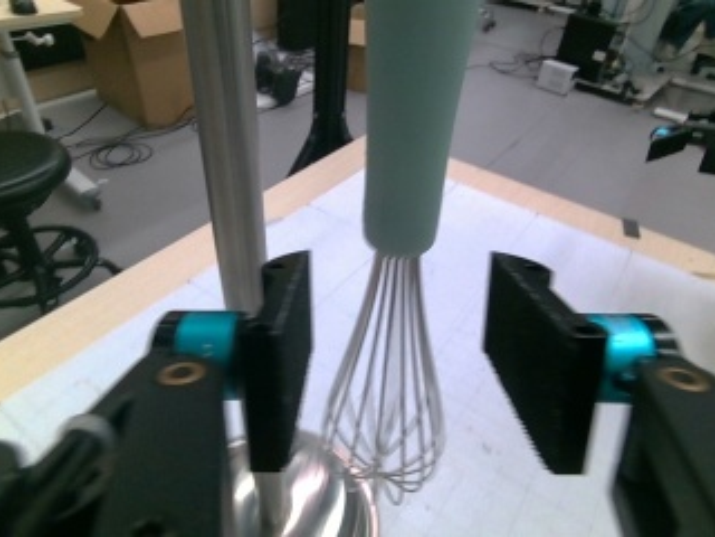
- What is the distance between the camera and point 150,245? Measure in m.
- 1.617 m
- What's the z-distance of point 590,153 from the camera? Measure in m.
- 2.476 m
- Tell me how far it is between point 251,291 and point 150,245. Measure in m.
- 1.554 m
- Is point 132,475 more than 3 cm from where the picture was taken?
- yes
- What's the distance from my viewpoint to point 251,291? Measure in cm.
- 20.7 cm
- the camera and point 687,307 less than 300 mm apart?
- no
